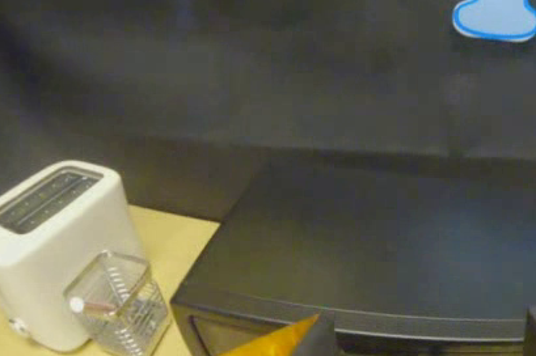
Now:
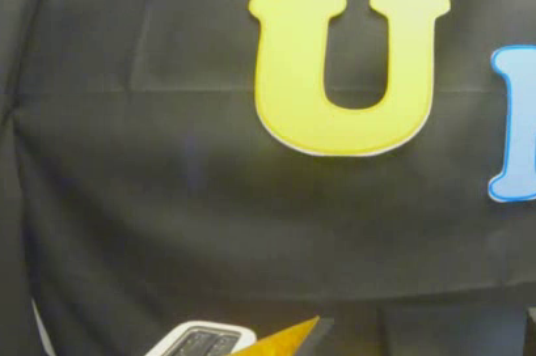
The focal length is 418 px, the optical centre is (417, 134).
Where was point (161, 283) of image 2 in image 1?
[67, 119]
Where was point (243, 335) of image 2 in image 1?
[104, 178]
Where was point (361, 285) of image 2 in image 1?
[271, 133]
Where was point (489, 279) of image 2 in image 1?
[439, 147]
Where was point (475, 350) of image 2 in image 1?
[342, 240]
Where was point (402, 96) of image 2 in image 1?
out of view
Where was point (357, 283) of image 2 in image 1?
[267, 129]
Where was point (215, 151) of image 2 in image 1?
out of view
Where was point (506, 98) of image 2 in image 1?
out of view
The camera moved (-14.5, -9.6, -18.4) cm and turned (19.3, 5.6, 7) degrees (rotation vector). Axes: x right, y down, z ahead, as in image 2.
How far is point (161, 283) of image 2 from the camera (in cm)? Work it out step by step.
Same point in image 1: (67, 119)
Lens distortion: too large to triangulate
Estimated depth ≈ 62.3 cm
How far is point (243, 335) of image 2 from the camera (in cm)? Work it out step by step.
Same point in image 1: (104, 178)
Lens distortion: too large to triangulate
Estimated depth ≈ 50.7 cm
